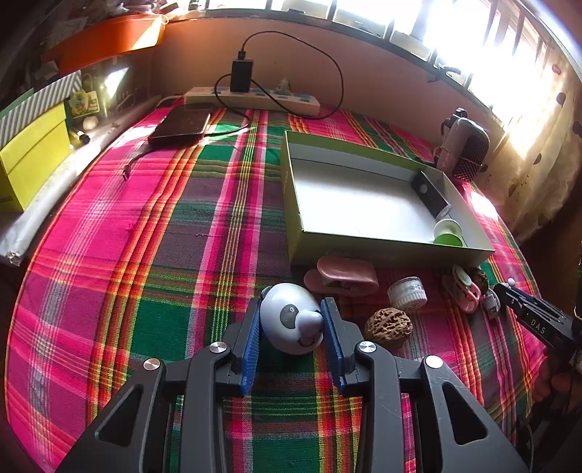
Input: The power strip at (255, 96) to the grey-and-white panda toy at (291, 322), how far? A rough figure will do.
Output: about 39 cm
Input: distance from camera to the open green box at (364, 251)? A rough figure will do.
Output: about 15 cm
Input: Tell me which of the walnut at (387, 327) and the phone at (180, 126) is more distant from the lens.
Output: the phone
